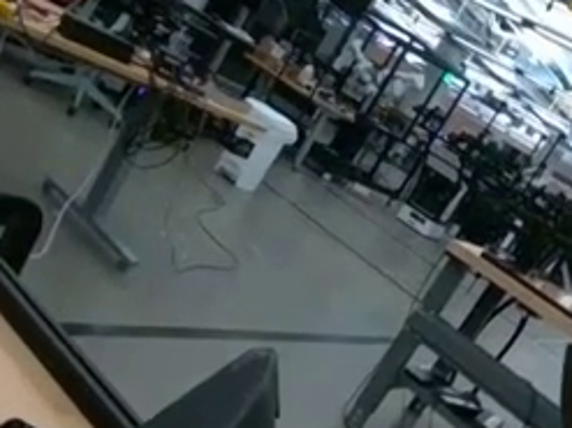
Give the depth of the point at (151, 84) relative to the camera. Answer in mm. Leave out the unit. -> 2637
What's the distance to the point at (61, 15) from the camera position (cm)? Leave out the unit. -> 245.8
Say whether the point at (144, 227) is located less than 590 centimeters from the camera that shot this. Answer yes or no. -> Yes
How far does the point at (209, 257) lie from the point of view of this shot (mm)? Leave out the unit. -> 3599
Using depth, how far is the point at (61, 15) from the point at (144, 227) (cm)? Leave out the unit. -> 125.9
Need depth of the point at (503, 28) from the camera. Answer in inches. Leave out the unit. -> 197.0
